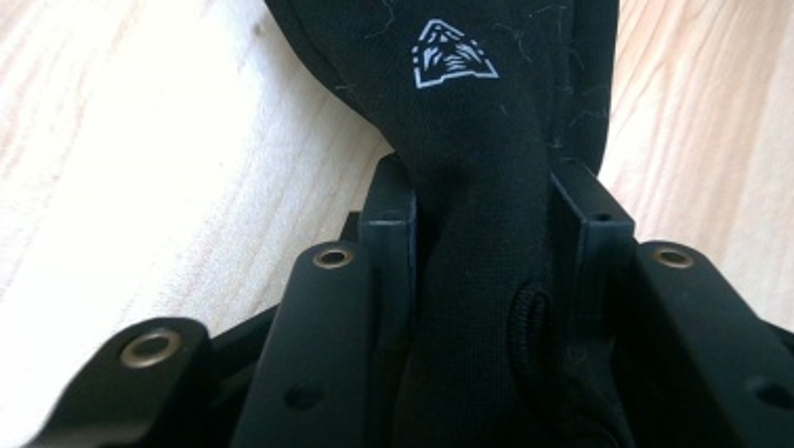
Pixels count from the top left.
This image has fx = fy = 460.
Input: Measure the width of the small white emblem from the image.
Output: roughly 1.4 cm
